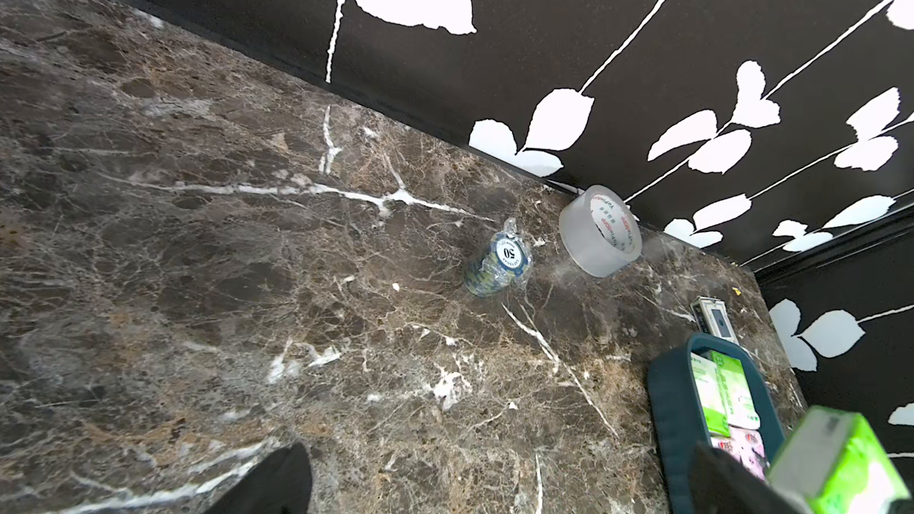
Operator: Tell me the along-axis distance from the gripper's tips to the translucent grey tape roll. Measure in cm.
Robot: 32.7 cm
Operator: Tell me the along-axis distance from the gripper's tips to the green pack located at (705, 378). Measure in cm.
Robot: 23.9 cm
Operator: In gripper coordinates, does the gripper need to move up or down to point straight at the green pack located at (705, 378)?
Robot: down
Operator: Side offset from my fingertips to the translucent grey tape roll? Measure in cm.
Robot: 12.2 cm right
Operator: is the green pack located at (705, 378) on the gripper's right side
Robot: yes
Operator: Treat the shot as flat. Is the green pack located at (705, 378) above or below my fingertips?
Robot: above
